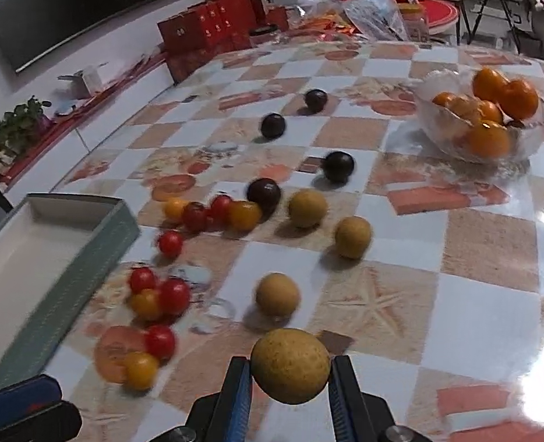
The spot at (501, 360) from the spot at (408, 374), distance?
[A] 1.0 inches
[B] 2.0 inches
B
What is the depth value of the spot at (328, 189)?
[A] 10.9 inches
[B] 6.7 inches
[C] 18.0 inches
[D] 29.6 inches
A
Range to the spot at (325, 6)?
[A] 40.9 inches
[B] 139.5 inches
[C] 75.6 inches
A
